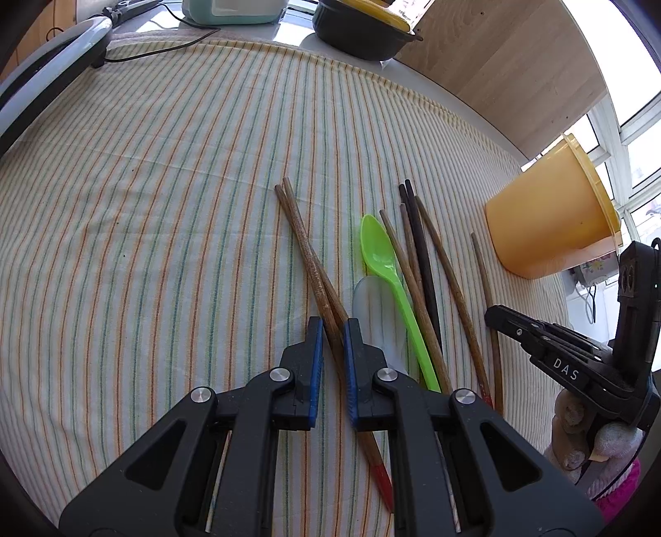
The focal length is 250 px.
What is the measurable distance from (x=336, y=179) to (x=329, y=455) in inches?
6.70

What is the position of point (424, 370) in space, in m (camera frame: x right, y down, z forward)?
(0.055, 0.064, 0.132)

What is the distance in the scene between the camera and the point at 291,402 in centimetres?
6.9

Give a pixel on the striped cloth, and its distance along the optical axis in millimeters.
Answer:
(165,206), 114 millimeters

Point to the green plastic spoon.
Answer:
[381, 256]

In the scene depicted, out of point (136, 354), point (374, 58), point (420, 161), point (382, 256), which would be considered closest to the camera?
point (136, 354)

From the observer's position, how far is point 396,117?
0.24 meters

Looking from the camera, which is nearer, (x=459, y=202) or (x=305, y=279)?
(x=305, y=279)

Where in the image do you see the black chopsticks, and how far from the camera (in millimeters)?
[419, 247], 173 millimeters

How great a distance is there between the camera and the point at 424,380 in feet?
0.45

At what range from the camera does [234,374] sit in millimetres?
103

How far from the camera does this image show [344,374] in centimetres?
12.2

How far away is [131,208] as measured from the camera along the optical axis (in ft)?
0.34

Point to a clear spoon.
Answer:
[371,297]

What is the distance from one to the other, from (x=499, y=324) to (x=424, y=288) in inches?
3.27

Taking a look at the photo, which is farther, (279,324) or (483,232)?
(483,232)

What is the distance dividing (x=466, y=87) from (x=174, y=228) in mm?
601

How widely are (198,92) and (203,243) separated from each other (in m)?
0.13

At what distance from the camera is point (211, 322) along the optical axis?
107 millimetres

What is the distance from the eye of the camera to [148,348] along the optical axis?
89 millimetres

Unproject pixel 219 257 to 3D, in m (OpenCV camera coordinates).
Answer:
(-0.056, -0.002, 0.119)
